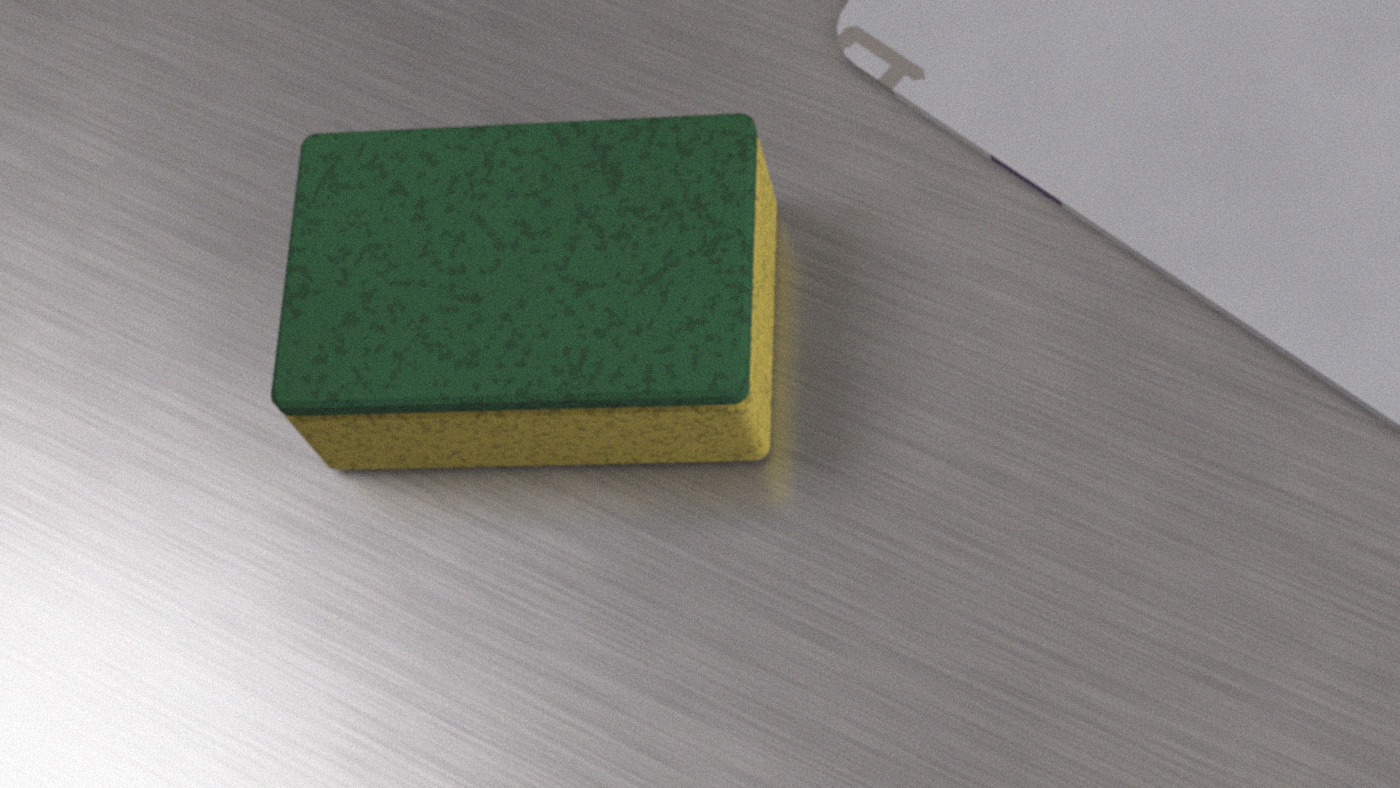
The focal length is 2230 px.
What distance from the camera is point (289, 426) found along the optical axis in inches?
17.77

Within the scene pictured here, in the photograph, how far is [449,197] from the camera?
0.425 metres

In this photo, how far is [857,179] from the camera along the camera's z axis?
1.485ft

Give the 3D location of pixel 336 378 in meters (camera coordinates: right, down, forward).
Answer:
(-0.067, -0.003, 0.414)

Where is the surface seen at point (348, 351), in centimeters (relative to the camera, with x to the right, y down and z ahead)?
(-6.6, -0.8, 41.6)

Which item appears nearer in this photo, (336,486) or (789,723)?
(789,723)

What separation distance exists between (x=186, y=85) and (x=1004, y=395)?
193 mm

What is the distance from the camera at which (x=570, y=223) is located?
1.375 feet

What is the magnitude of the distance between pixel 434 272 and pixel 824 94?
95mm

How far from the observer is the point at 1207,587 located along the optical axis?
16.08 inches

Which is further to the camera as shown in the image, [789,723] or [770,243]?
[770,243]

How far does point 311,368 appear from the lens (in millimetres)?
416

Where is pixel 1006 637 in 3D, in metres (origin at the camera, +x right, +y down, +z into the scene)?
(0.056, 0.045, 0.411)

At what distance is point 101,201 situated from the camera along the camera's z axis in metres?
0.480

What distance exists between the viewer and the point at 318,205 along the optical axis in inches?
16.90

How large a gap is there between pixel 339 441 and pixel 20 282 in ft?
0.309

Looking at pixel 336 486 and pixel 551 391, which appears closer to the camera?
pixel 551 391

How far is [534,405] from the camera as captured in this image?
0.409 m

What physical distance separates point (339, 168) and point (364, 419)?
0.051 m

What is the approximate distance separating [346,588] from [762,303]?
0.098m

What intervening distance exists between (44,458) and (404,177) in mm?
99
